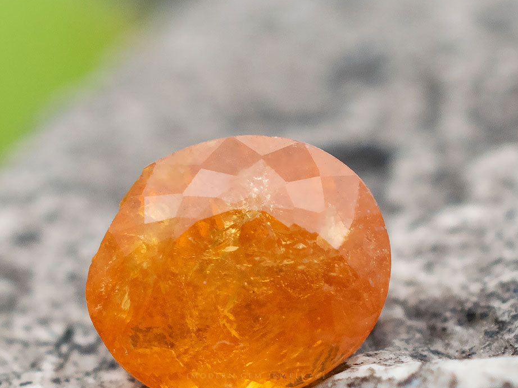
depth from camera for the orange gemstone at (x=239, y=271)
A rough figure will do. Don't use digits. three centimetres
